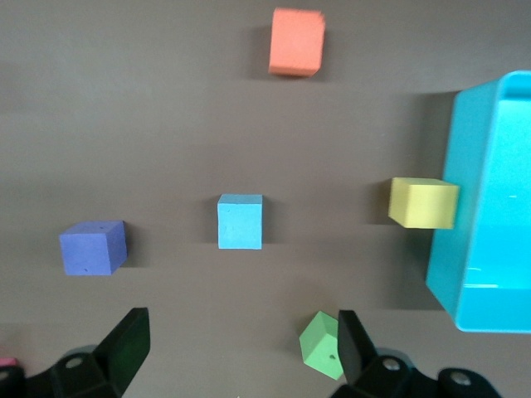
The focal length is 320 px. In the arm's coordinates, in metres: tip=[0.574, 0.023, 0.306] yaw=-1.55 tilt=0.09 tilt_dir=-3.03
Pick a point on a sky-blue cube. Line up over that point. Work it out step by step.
Sky-blue cube: at (238, 211)
Where the gripper would land: (255, 204)
Error right in the picture ≈ -0.022 m
Error up in the picture ≈ -0.008 m
Picture right, in the arm's axes = (cos(yaw), sin(yaw)) = (cos(-1.55), sin(-1.55)) = (0.021, -1.000)
Picture up, in the arm's axes = (-sin(yaw), cos(yaw)) = (1.000, 0.021)
Move = error right × picture right + error up × picture up = -0.022 × (0.021, -1.000) + (-0.008) × (1.000, 0.021) = (-0.008, 0.022) m
Goal = tip + move = (0.574, 0.023) + (-0.008, 0.022) = (0.566, 0.045) m
Length of the move = √((-0.008)² + 0.022²) = 0.023 m
Lined up before the move (within 0.02 m)? 0.023 ≥ 0.02, so no
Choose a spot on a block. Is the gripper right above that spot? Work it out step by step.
Block: at (297, 29)
Where the gripper would land: (255, 204)
Error right in the picture ≈ 0.053 m
Error up in the picture ≈ 0.209 m
Picture right, in the arm's axes = (cos(yaw), sin(yaw)) = (cos(-1.55), sin(-1.55)) = (0.021, -1.000)
Picture up, in the arm's axes = (-sin(yaw), cos(yaw)) = (1.000, 0.021)
Move = error right × picture right + error up × picture up = 0.053 × (0.021, -1.000) + 0.209 × (1.000, 0.021) = (0.210, -0.049) m
Goal = tip + move = (0.574, 0.023) + (0.210, -0.049) = (0.784, -0.026) m
Length of the move = √(0.210² + (-0.049)²) = 0.216 m
Lined up (within 0.02 m)? 0.216 ≥ 0.02, so no
